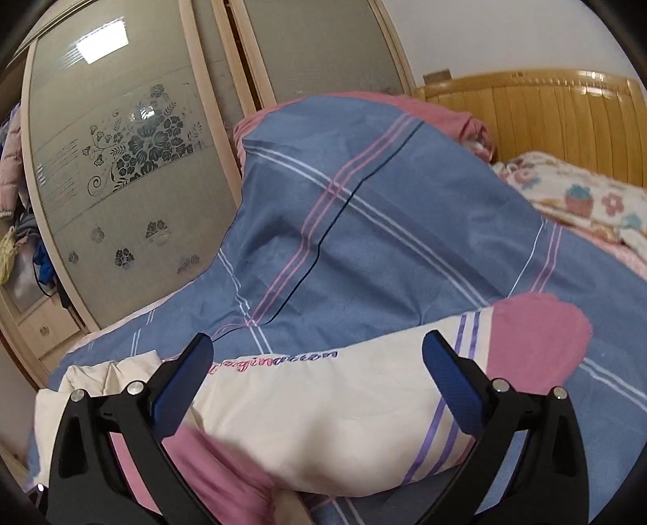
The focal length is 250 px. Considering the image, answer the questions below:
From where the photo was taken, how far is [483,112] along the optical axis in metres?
0.749

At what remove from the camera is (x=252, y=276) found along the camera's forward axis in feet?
1.548

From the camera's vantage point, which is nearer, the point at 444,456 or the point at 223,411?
the point at 444,456

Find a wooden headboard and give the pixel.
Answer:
[525,105]

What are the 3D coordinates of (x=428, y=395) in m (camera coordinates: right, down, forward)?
(0.101, 0.124, 0.195)

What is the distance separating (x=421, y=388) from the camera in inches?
8.07

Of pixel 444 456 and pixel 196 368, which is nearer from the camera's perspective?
pixel 196 368

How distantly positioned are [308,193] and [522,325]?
0.339m

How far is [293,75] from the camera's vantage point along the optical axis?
0.763 meters

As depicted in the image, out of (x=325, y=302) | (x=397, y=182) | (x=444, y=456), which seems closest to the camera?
(x=444, y=456)

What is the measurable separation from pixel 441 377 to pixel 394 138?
377 mm

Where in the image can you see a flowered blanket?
[578, 198]

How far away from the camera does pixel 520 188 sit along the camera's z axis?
21.00 inches

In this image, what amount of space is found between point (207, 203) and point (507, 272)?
2.790ft

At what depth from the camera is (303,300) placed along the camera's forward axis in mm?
412

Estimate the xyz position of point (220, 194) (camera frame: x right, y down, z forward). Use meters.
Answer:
(-0.342, -0.237, 0.787)

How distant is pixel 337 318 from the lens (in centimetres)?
37.6

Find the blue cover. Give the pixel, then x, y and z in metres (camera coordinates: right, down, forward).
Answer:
(364, 222), at (0.062, -0.058, 0.348)

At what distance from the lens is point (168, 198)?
700mm

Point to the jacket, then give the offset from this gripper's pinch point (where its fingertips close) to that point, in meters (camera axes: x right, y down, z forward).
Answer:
(323, 404), offset (0.002, 0.101, 0.086)

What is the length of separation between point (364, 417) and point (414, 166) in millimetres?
344
